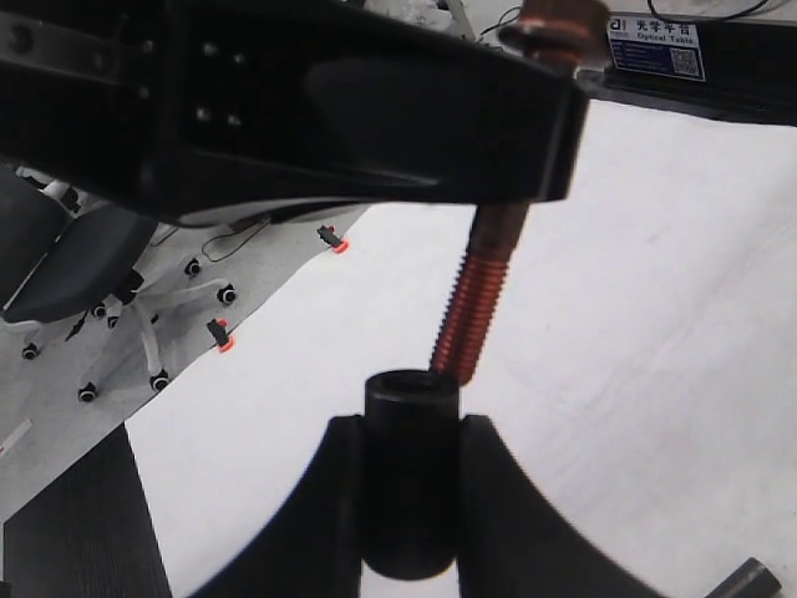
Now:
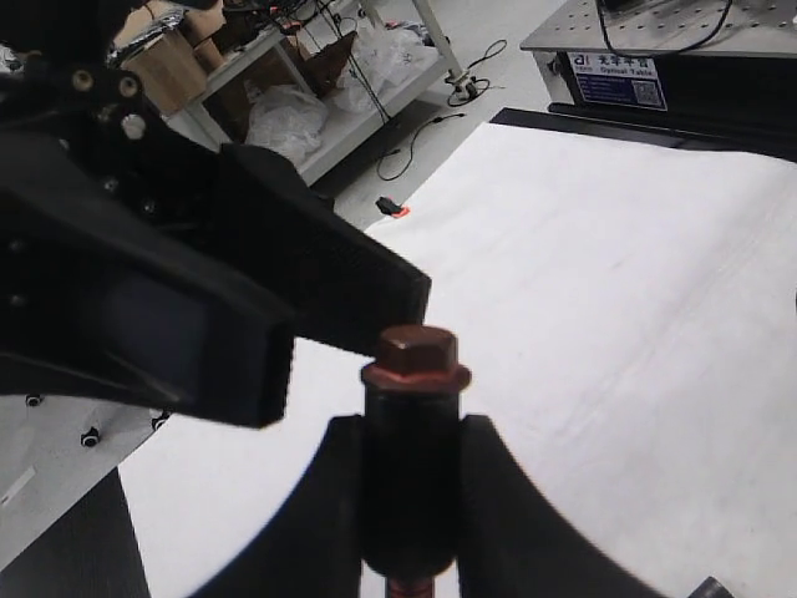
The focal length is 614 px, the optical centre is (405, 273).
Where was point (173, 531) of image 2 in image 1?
[183, 489]
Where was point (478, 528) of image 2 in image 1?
on the gripper
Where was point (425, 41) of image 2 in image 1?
[438, 4]
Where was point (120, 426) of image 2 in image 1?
[118, 383]
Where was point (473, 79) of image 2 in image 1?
[487, 45]
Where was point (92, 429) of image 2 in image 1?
[90, 384]
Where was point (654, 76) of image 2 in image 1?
[695, 44]
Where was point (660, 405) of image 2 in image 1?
[698, 383]
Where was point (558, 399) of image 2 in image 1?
[589, 372]
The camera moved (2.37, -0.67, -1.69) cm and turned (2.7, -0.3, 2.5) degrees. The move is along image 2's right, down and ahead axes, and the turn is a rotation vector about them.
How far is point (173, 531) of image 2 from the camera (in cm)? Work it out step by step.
Same point in image 1: (183, 489)
Lens distortion: small
With the camera's turn undone = (183, 489) rotated by (-2.7, 0.3, -2.5) degrees = (193, 531)
Disparity in x = 193 − 173 = 20 px
Pixels from centre = 193 − 405 = -212 px
Depth = (focal length × move right − pixels from centre × move ahead) ÷ disparity = (614 × 2.37 − (-212) × (-1.69)) ÷ 20 = (1455.18 − 358.28) ÷ 20 = 1096.9 ÷ 20 = 54.8 cm
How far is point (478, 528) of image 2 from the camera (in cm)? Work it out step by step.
Same point in image 1: it moves with the camera, so can't triangulate
Depth ≈ 8.2 cm
